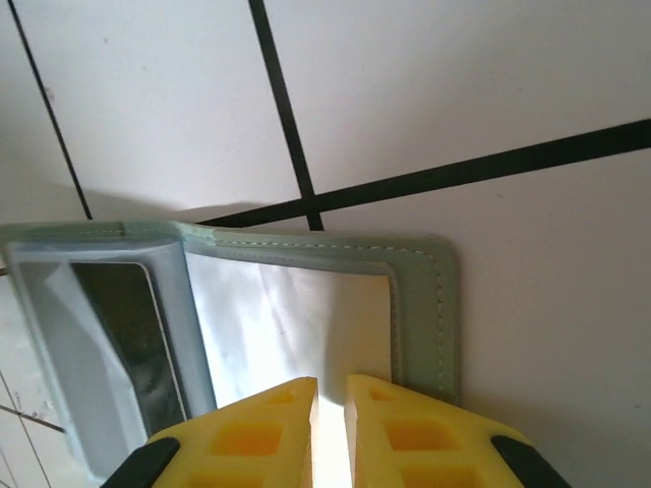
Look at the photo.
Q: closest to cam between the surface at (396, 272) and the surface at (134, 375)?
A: the surface at (396, 272)
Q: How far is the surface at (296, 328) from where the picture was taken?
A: 0.099 meters
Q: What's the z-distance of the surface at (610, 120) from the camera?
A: 0.056 meters
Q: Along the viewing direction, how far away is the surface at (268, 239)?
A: 0.096 meters
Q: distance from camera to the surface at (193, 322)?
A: 0.116 meters
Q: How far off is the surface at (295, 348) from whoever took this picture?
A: 0.101 meters
